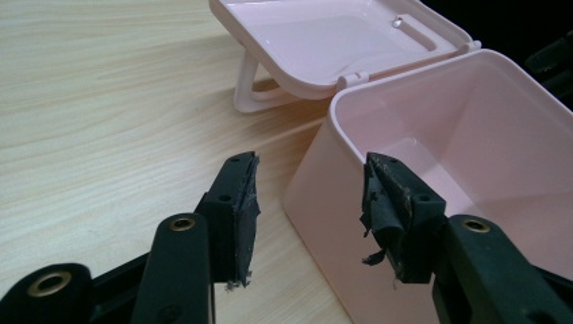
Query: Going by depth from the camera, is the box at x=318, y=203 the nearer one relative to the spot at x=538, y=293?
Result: no
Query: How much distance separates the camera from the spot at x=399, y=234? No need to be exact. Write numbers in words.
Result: eight centimetres
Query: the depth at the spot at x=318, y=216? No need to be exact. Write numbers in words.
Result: twenty-two centimetres
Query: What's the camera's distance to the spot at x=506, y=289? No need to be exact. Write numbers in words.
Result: five centimetres
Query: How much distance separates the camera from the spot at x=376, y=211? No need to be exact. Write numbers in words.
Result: nine centimetres
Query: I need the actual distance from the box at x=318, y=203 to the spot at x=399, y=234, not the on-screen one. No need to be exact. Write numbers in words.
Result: thirteen centimetres
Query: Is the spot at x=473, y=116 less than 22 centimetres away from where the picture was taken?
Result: no
